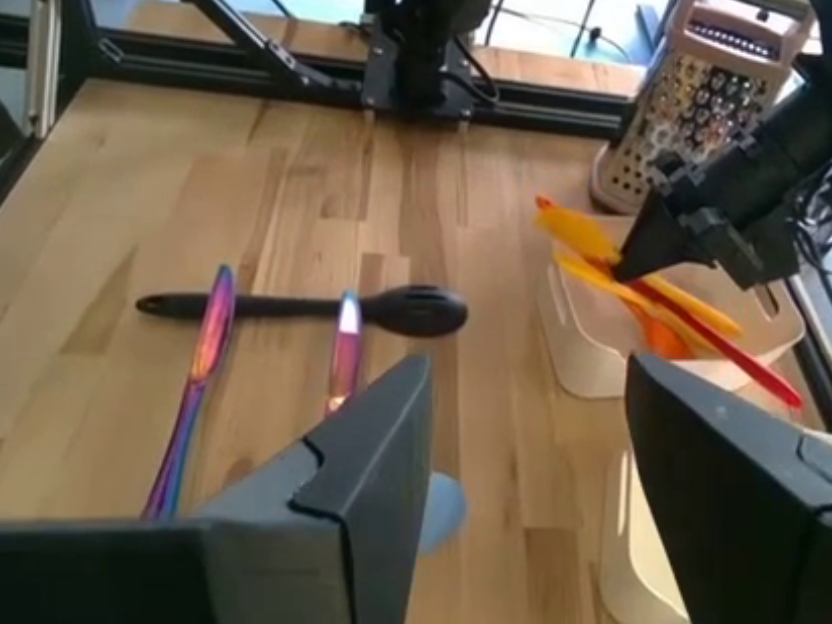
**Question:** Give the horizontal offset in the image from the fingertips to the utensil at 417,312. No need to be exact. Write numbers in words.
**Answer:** Left six centimetres.

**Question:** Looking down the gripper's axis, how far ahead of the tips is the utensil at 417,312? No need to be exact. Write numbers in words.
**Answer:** Forty-one centimetres.

